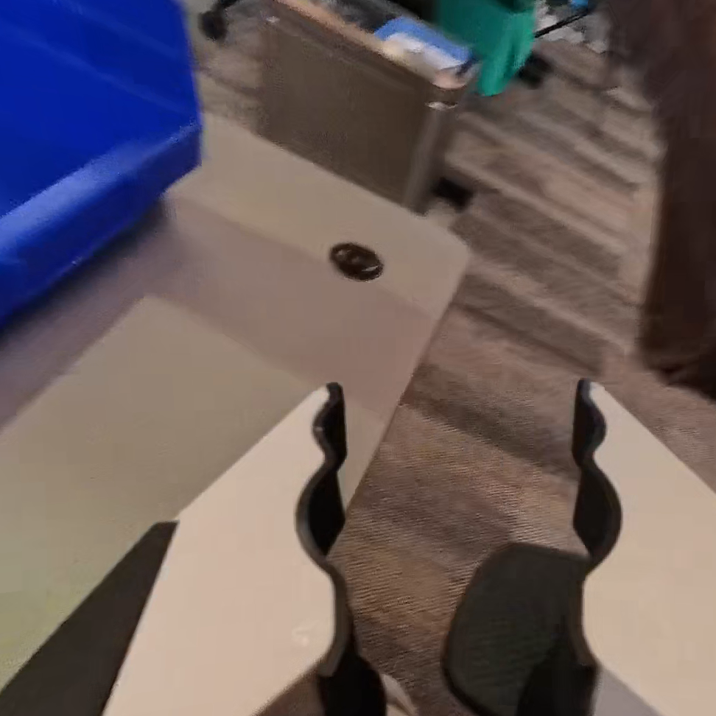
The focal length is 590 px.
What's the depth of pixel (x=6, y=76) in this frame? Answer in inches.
Approximately 14.8 inches
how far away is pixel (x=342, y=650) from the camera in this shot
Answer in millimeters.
Approximately 69 millimeters
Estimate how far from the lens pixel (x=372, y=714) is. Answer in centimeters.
Approximately 19.8 centimeters
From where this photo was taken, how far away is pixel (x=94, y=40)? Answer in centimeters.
Approximately 34.9 centimeters
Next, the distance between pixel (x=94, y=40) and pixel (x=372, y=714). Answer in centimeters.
Approximately 34.0 centimeters
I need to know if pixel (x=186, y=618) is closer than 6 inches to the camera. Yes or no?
Yes
